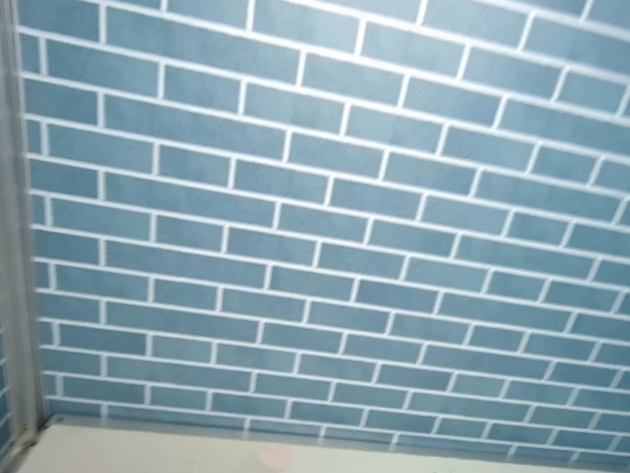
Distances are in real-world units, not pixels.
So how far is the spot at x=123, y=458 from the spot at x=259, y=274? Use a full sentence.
Between the spot at x=123, y=458 and the spot at x=259, y=274, the distance is 287 millimetres.
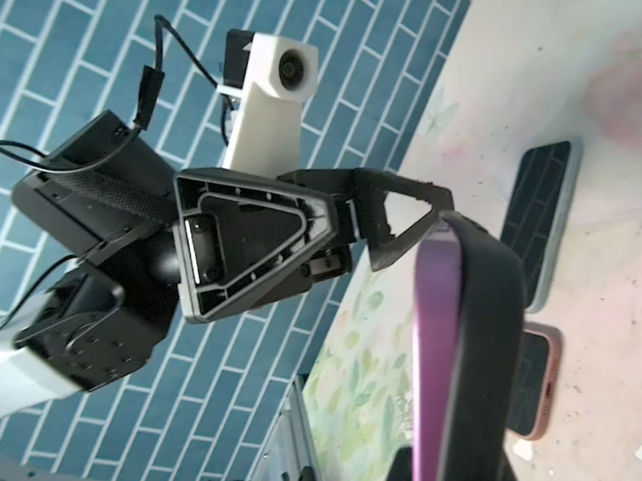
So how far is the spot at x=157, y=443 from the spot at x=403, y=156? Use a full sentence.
Between the spot at x=157, y=443 and the spot at x=403, y=156, the distance is 610 millimetres.
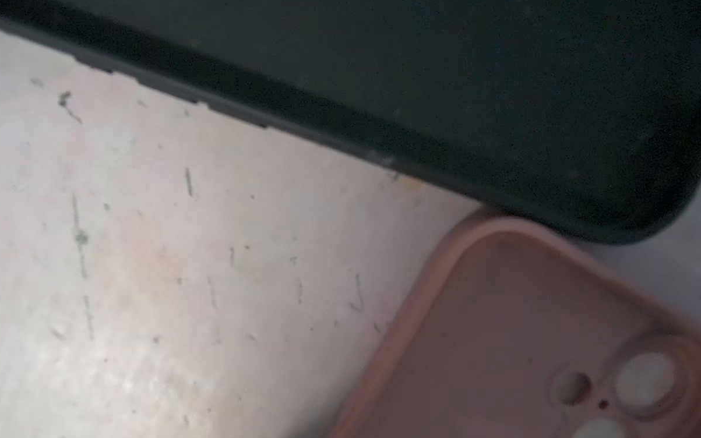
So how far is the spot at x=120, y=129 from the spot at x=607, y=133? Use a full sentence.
Between the spot at x=120, y=129 and the spot at x=607, y=133, the distance is 98 millimetres.
